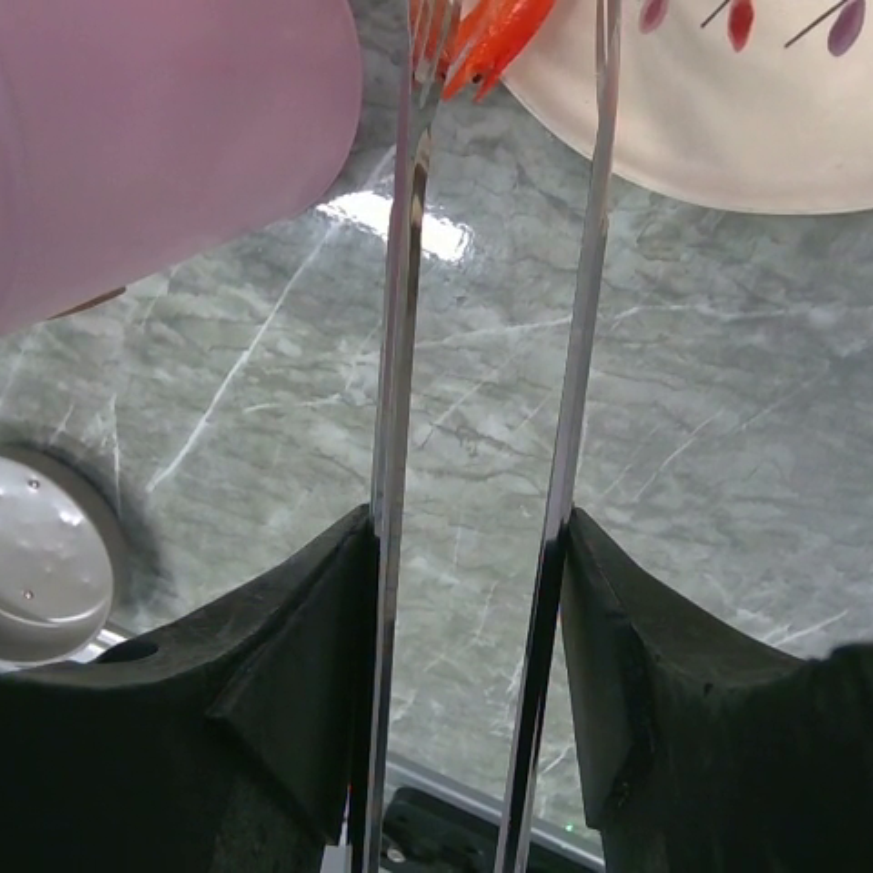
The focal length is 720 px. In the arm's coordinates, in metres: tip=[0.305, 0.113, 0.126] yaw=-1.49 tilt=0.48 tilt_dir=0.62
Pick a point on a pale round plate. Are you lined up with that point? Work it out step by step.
Pale round plate: at (833, 122)
Spot straight below the gripper: (567, 341)
Error right in the image ≈ 0.072 m
Error up in the image ≈ 0.071 m
Image right, in the arm's axes = (cos(yaw), sin(yaw)) = (cos(-1.49), sin(-1.49)) = (0.081, -0.997)
Image up, in the arm's axes = (-sin(yaw), cos(yaw)) = (0.997, 0.081)
Move = error right * image right + error up * image up = 0.072 * (0.081, -0.997) + 0.071 * (0.997, 0.081) = (0.077, -0.066) m
New position = tip + move = (0.305, 0.113) + (0.077, -0.066) = (0.382, 0.047) m
Length of the move = sqrt(0.077^2 + (-0.066)^2) = 0.101 m
Lined up (within 0.02 m)? 0.101 >= 0.02, so no
